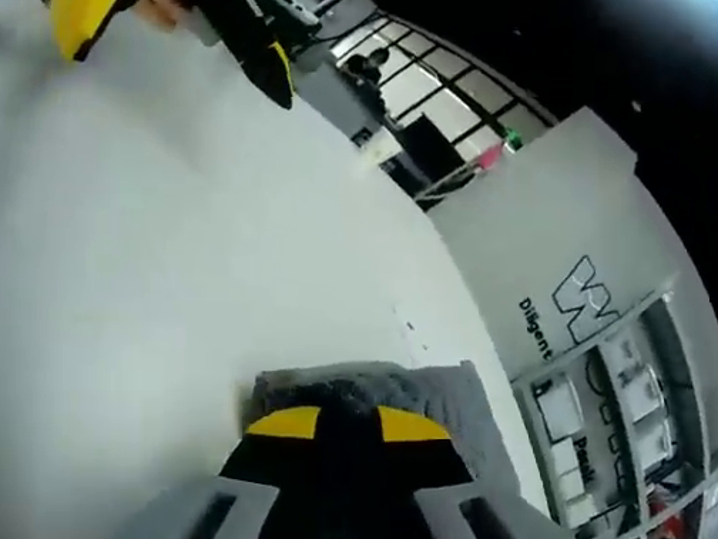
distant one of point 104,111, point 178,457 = point 104,111
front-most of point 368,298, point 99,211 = point 99,211
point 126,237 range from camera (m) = 0.108
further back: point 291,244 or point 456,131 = point 456,131
